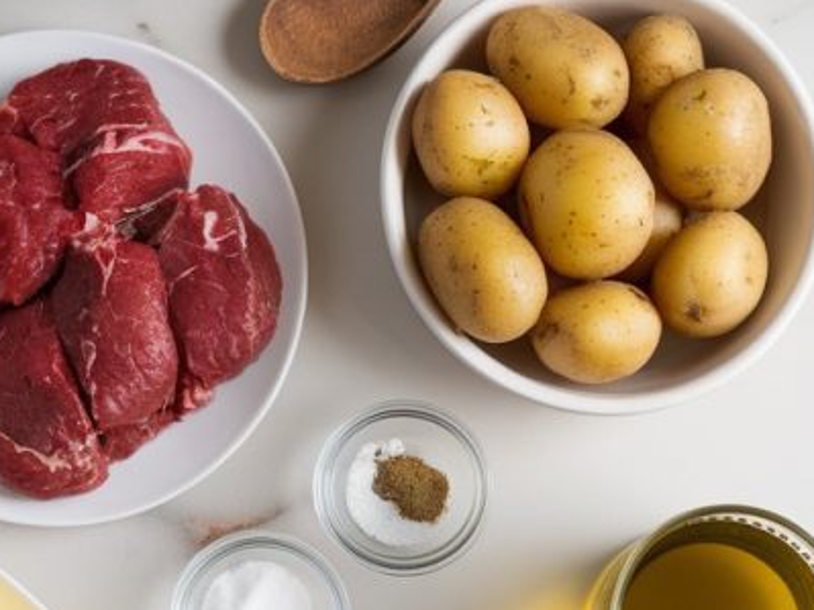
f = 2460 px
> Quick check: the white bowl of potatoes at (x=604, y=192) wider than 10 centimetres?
yes
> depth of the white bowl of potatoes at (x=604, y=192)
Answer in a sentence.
Its depth is about 90.2 centimetres.
